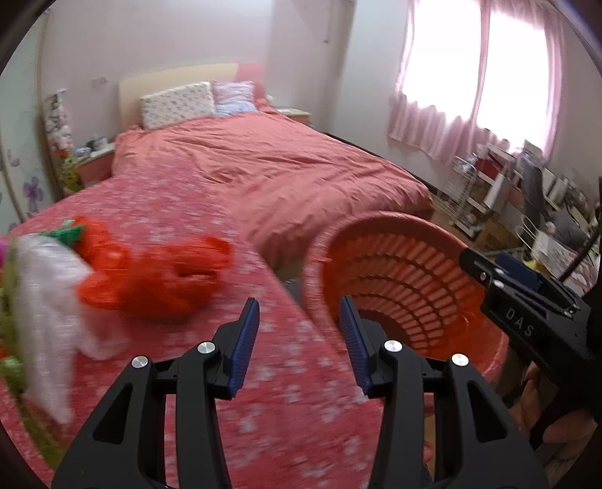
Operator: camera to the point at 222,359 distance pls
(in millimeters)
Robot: 72 millimeters
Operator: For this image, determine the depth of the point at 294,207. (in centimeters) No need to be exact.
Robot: 73 centimeters
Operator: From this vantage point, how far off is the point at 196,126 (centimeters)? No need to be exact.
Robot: 155 centimeters
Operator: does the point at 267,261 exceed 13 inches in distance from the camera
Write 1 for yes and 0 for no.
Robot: 1
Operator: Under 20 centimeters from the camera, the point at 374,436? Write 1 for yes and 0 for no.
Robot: 1
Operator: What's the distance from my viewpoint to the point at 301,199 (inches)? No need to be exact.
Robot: 30 inches
